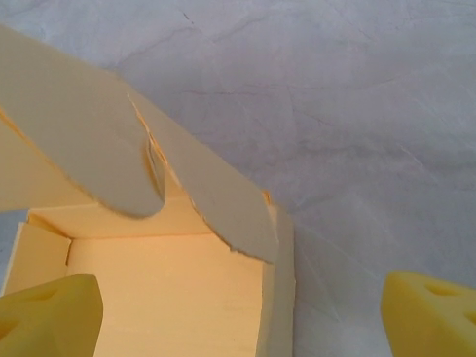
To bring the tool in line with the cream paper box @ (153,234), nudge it left.
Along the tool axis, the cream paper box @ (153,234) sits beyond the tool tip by 11.1 cm.
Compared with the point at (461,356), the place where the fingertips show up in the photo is higher.
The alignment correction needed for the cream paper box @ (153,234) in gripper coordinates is 4.9 cm to the left and 7.2 cm down.
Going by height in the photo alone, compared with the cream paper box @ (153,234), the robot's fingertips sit lower.
